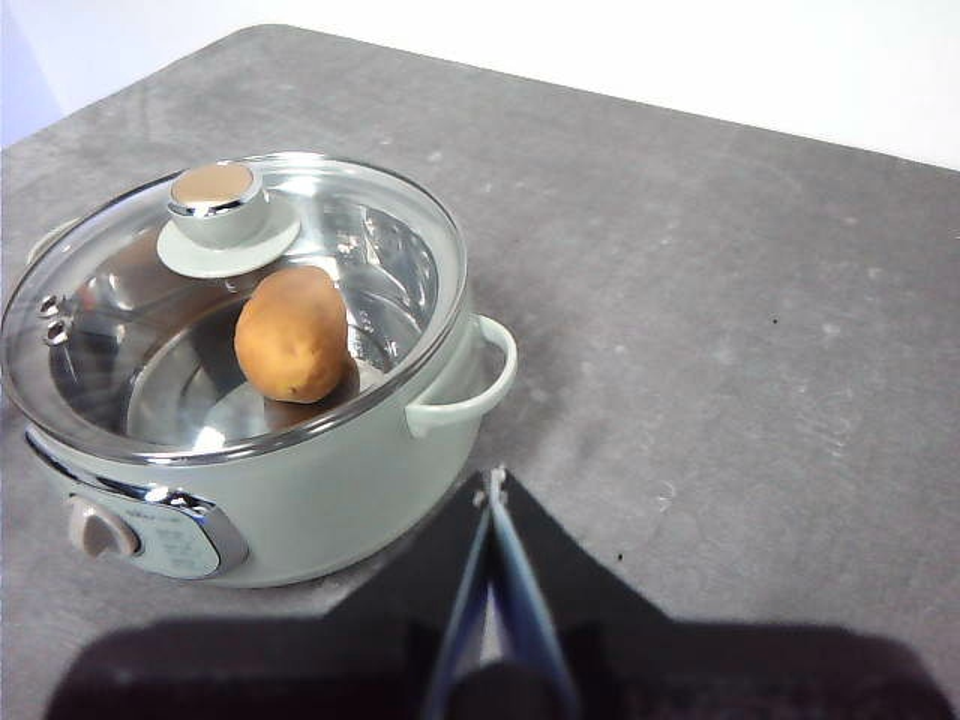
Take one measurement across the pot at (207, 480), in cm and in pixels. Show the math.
Physical size ≈ 22.2 cm
Opposite edges: (38, 469), (465, 274)
Size in the image = sqrt((465 - 38)^2 + (469 - 274)^2) = 469 px
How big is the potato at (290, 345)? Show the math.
Physical size ≈ 8.2 cm
Opposite edges: (290, 269), (290, 401)
Size in the image = 401 - 269 = 132 px
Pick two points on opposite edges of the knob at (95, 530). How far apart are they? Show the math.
Physical size ≈ 3.3 cm
Opposite edges: (69, 517), (135, 550)
Size in the image = sqrt((135 - 69)^2 + (550 - 517)^2) = 74 px
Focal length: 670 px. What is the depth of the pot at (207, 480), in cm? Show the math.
Depth = focal length * physical size / size in the image = 670 * 22.2 / 469 = 31.7 cm
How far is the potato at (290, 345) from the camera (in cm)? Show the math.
Depth = focal length * physical size / size in the image = 670 * 8.2 / 132 = 41.6 cm
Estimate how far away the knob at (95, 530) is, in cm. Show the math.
Depth = focal length * physical size / size in the image = 670 * 3.3 / 74 = 29.9 cm
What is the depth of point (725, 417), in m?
0.458
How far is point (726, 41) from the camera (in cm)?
68.2
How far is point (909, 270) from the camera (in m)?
0.551
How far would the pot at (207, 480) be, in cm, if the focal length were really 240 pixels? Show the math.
Depth = focal length * physical size / size in the image = 240 * 22.2 / 469 = 11.4 cm
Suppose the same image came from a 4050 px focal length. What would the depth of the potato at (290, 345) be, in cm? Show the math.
Depth = focal length * physical size / size in the image = 4050 * 8.2 / 132 = 251.6 cm
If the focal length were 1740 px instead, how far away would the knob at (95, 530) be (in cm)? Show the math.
Depth = focal length * physical size / size in the image = 1740 * 3.3 / 74 = 77.6 cm
